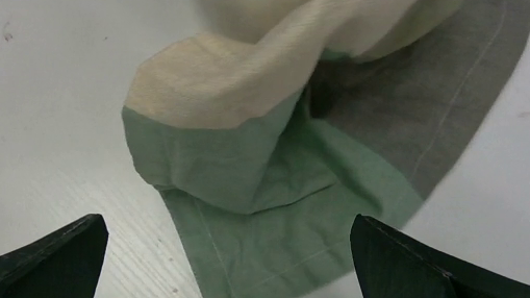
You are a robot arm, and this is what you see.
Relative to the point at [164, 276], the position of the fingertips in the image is higher.
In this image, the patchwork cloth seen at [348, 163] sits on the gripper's right.
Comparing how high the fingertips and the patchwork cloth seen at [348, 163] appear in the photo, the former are lower.
